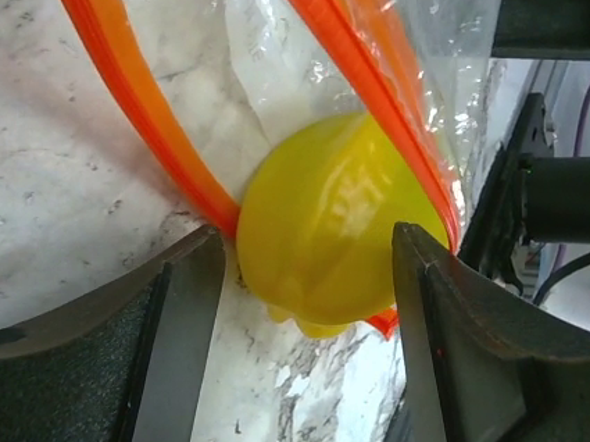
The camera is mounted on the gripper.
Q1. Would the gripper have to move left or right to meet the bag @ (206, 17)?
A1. left

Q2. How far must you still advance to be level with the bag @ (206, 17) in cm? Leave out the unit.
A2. 5.8

